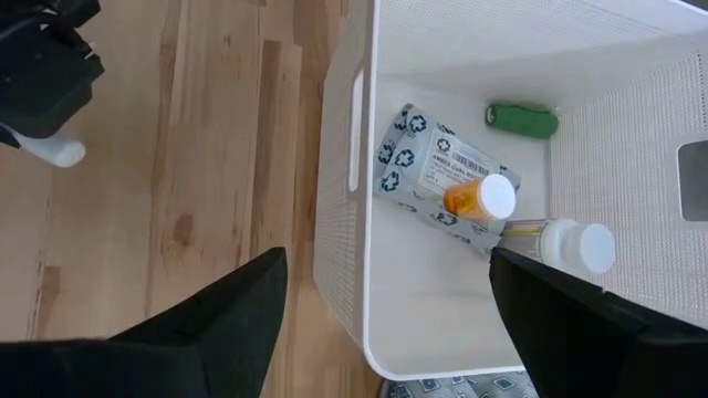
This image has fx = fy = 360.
Which side of the grey-green wipes packet located at column 426, row 166, left or right in the camera view, faces away from the white bottle located at column 575, row 245?
A: left
B: right
A: left
A hand sweeping in sideways from the left side of the frame would come level with which one first, the grey-green wipes packet located at column 426, row 166 or the white bottle located at column 575, row 245?
A: the white bottle
B: the grey-green wipes packet
B: the grey-green wipes packet
Would rotating the camera to the left push the green cylinder located at column 521, row 117 further from the centre of view?
A: yes
B: no
A: yes
Which side of centre would the green cylinder located at column 521, row 117 appear on in a copy of this photo wrongly mirrored left-to-right once, left or right?
A: left
B: right
A: left
